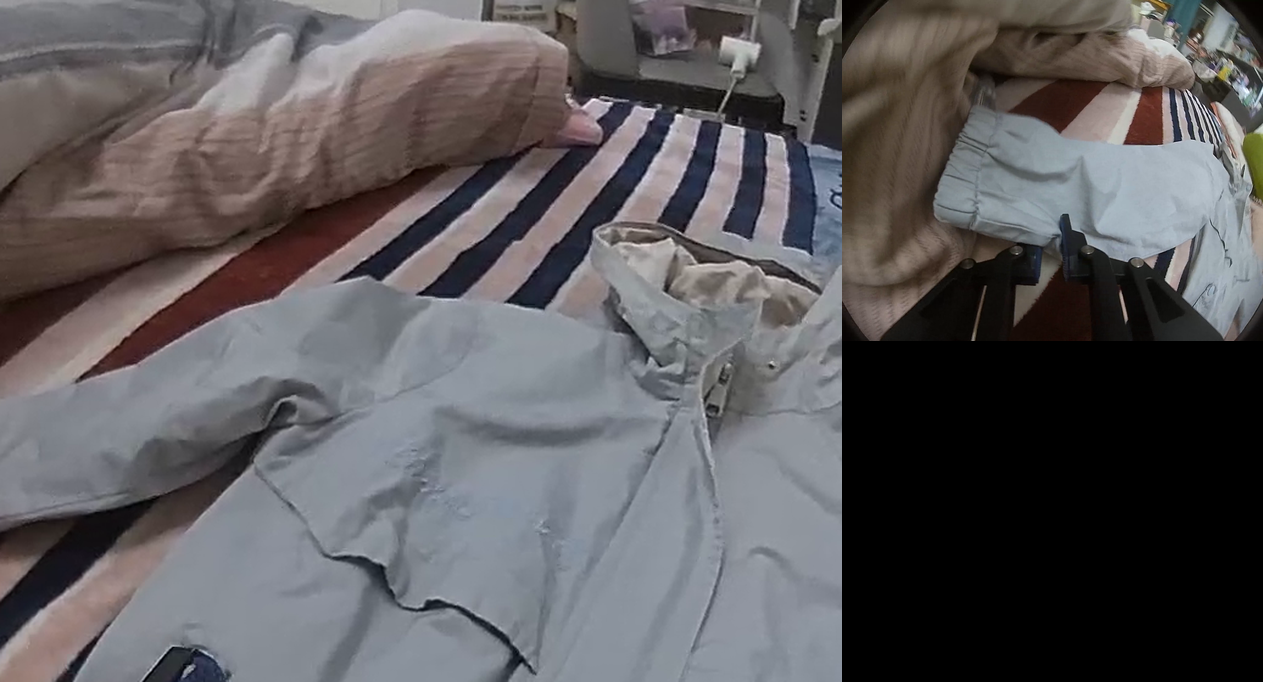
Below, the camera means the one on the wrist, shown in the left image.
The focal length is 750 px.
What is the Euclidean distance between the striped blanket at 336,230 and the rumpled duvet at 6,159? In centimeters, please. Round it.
roughly 32 centimeters
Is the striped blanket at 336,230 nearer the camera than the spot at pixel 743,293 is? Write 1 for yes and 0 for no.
0
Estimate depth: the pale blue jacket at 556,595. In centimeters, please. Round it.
roughly 34 centimeters
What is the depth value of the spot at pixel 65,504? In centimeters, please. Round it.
roughly 38 centimeters
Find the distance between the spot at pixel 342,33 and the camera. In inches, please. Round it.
roughly 33 inches
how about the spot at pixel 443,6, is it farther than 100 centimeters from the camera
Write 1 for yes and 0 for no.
1
